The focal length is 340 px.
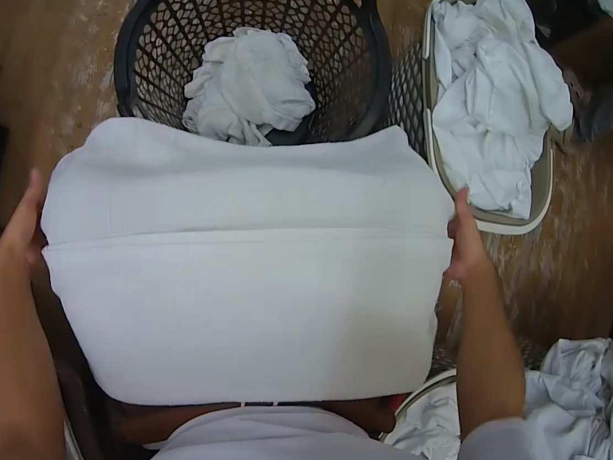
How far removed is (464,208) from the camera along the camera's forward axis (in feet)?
1.533

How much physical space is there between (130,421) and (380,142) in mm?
517

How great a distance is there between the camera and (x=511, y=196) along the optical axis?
1.774ft

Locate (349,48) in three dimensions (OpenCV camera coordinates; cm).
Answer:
(9.9, -36.3, 60.8)

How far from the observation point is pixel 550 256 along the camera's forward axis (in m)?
1.061

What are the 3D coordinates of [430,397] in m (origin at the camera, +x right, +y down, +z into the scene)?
(0.265, 0.329, 0.589)

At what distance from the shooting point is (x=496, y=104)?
1.545ft

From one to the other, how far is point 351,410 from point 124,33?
0.670m

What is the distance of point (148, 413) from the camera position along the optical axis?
339 mm

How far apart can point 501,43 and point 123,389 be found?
736 millimetres

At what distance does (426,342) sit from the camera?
411 millimetres

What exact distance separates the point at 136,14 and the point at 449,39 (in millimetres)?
531

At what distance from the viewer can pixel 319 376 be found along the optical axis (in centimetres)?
35.6

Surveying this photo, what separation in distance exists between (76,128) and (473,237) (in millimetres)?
983

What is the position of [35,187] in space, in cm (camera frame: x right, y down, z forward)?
(-34.8, -6.0, 33.3)

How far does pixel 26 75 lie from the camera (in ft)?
2.198

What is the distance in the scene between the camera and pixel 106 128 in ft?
1.288

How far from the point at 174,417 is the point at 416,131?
1.988 ft
